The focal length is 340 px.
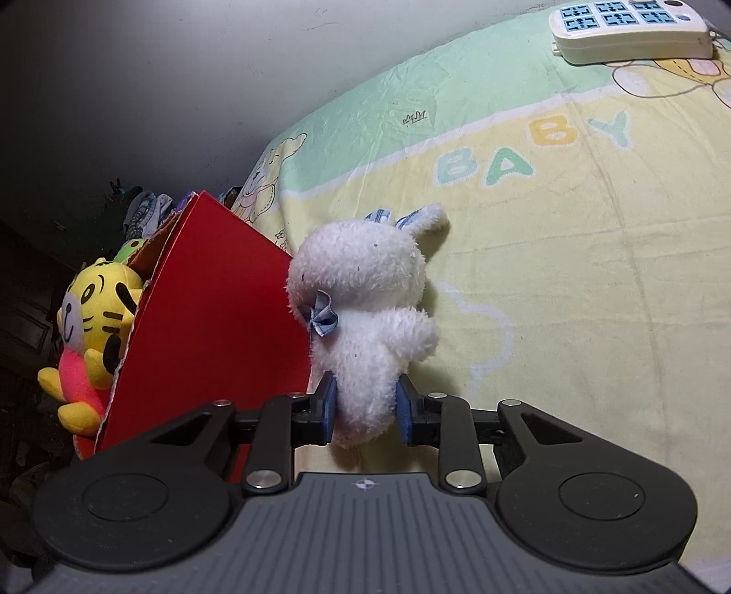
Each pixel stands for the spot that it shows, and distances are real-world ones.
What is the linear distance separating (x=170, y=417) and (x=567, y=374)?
0.202m

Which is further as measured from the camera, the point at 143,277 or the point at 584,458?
the point at 143,277

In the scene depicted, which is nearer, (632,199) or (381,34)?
(632,199)

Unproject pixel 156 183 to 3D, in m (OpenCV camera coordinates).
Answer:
(-0.623, -0.336, 0.827)

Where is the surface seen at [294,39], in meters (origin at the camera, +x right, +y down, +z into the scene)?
(-0.118, -0.416, 0.426)

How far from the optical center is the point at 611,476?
0.048 m

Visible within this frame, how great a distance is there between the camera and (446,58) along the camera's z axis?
35.7cm

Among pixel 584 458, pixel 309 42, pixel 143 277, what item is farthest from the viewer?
pixel 309 42

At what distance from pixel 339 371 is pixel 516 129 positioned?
226 millimetres

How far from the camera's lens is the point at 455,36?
37.8cm

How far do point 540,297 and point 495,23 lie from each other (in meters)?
0.437

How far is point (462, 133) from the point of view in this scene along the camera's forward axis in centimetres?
26.4

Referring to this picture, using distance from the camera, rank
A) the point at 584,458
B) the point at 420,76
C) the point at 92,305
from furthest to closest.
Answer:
the point at 420,76 → the point at 92,305 → the point at 584,458

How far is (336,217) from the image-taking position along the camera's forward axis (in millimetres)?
314

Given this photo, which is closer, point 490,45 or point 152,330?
point 152,330

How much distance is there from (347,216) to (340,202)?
3.2 cm

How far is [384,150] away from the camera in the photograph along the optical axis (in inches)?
12.90

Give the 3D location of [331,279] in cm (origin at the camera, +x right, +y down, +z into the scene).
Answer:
(-1.5, -0.8, 14.3)

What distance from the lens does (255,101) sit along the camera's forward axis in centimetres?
55.4

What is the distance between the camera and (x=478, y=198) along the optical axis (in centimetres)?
22.0

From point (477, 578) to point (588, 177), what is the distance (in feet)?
0.704

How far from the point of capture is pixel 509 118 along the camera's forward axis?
9.27 inches

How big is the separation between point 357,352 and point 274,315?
0.114 metres
